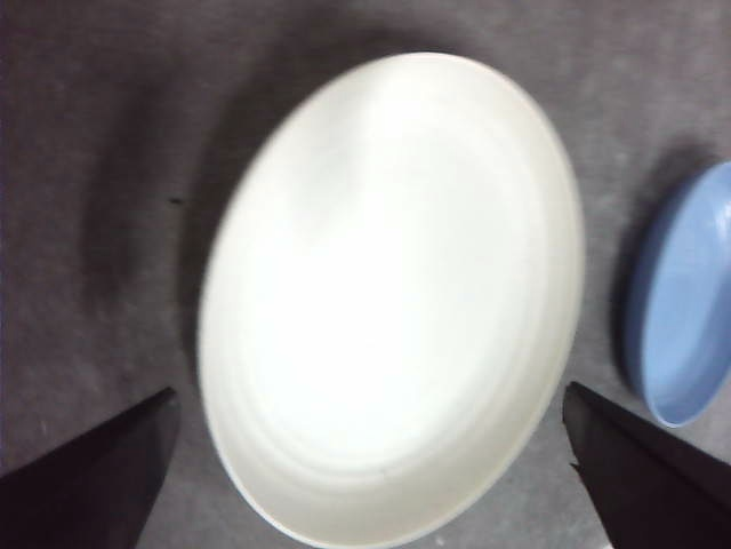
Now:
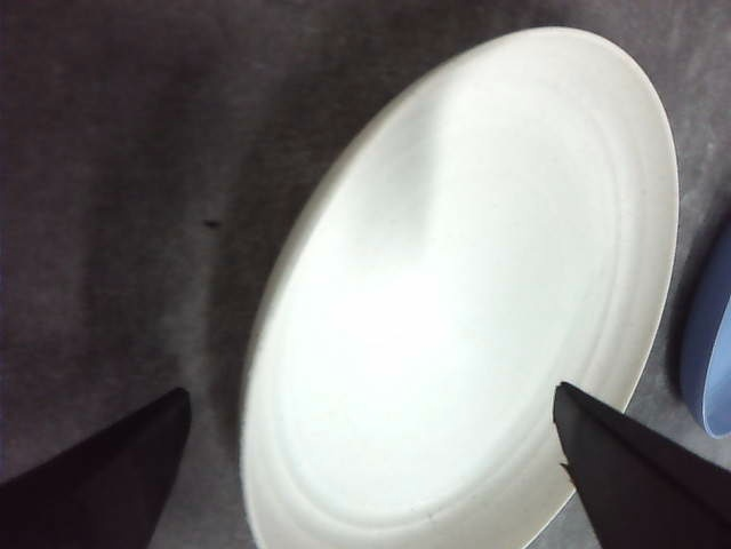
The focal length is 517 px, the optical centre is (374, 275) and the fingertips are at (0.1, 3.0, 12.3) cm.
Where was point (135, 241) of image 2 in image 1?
[118, 213]
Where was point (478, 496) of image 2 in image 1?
[429, 458]
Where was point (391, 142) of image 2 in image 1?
[313, 141]
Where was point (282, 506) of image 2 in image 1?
[246, 442]
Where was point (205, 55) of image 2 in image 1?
[164, 78]
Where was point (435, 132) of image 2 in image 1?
[354, 135]
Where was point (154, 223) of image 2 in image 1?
[132, 199]
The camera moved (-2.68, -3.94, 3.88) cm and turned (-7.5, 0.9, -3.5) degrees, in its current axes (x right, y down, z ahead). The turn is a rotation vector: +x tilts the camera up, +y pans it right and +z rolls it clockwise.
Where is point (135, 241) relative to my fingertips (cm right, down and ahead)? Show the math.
Same point in image 1: (118, 213)
Lens distortion: small
With the camera's turn undone = (118, 213) rotated by (7.5, -0.9, 3.5) degrees = (107, 126)
Parallax in y = 126 - 241 = -115 px
Pixels from centre = 126 - 275 = -149 px
Depth = (focal length * move down - pixels from centre * move ahead) / parallax = (517 * (-3.94) - (-149) * 3.88) / (-115) = (-2036.98 - (-578.12)) / (-115) = -1458.86 / (-115) = 12.7 cm
Right of the camera = (x - centre x) * depth / focal length = (135 - 374) * 12.7 / 517 = -5.9 cm
Down from the camera = (y - centre y) * depth / focal length = (241 - 275) * 12.7 / 517 = -0.8 cm
Offset = (right, down, depth) - fingertips = (-5.9, -0.8, 12.7) - (0.1, 3.0, 12.3) = (-6.0, -3.8, 0.4) cm
Is that point where the fingertips would close? no
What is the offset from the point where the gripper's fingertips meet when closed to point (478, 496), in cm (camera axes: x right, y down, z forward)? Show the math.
Same point in image 1: (429, 458)
Lens distortion: small
With the camera's turn undone = (429, 458) rotated by (7.5, -0.9, 3.5) degrees = (410, 387)
Parallax in y = 387 - 496 = -109 px
Pixels from centre = 387 - 275 = 112 px
Depth = (focal length * move down - pixels from centre * move ahead) / parallax = (517 * (-3.94) - 112 * 3.88) / (-109) = (-2036.98 - 434.56) / (-109) = -2471.54 / (-109) = 22.7 cm
Right of the camera = (x - centre x) * depth / focal length = (478 - 374) * 22.7 / 517 = 4.6 cm
Down from the camera = (y - centre y) * depth / focal length = (496 - 275) * 22.7 / 517 = 9.7 cm
Offset = (right, down, depth) - fingertips = (4.6, 9.7, 22.7) - (0.1, 3.0, 12.3) = (4.5, 6.7, 10.4) cm
Is that point where the fingertips would close? no
